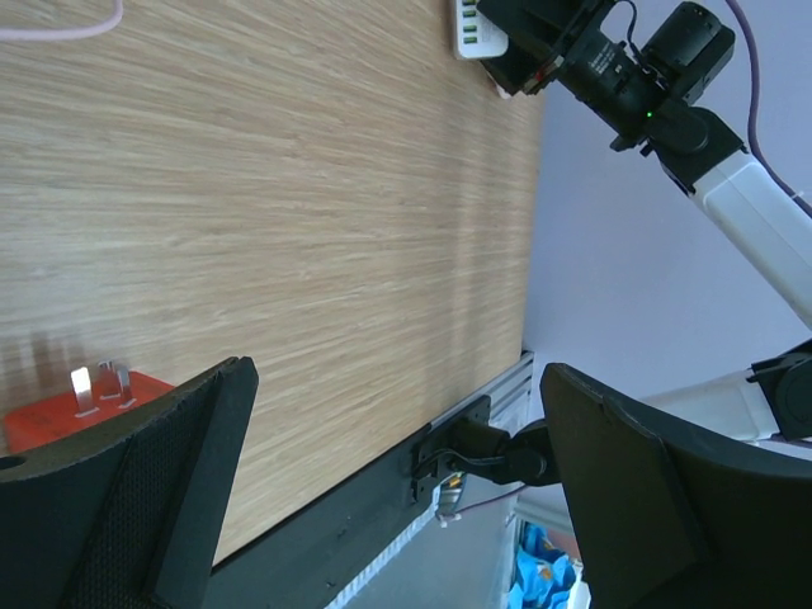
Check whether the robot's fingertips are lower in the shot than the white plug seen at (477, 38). yes
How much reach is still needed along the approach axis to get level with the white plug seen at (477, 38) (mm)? 428 millimeters
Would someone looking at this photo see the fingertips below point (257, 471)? no
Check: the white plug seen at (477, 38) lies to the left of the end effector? no
